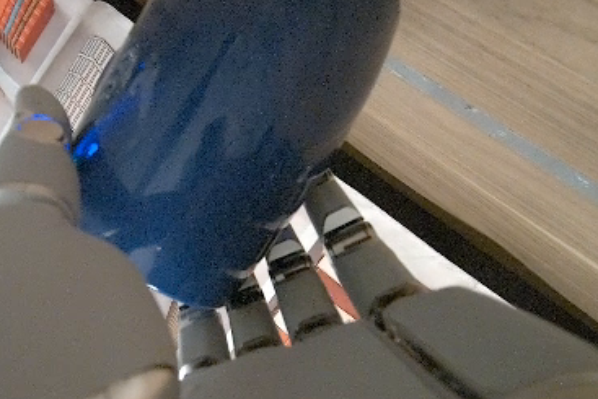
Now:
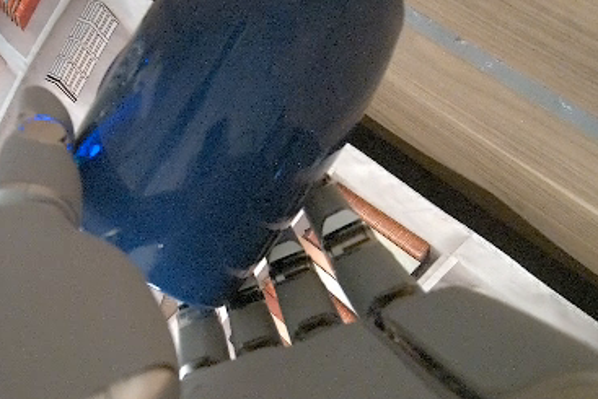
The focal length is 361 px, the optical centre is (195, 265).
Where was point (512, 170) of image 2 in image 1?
[520, 226]
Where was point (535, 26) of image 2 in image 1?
[553, 106]
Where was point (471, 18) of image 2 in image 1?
[484, 90]
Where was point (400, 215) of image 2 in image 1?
[403, 262]
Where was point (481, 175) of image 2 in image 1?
[486, 225]
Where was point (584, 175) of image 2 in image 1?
[597, 241]
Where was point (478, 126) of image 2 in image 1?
[485, 183]
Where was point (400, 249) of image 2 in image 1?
hidden
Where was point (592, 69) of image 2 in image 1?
out of view
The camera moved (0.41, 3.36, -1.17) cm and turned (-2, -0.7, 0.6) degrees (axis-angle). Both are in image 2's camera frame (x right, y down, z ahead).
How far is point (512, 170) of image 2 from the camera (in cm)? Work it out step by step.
Same point in image 1: (520, 226)
Lens distortion: small, but non-square pixels can throw off triangulation
Depth by eye ≈ 33.4 cm
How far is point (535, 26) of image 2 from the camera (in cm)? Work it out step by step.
Same point in image 1: (553, 106)
Lens distortion: small, but non-square pixels can throw off triangulation
Depth by eye ≈ 19.4 cm
